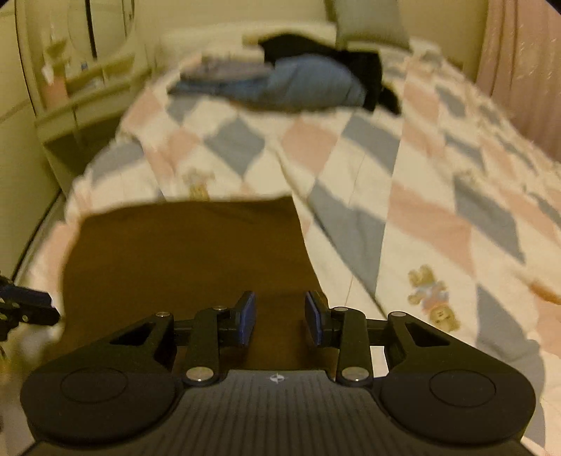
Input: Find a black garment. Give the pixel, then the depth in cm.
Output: (350,59), 57.7 cm
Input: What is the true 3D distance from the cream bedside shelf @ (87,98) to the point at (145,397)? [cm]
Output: 128.2 cm
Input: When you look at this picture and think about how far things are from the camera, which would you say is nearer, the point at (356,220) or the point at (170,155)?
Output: The point at (356,220)
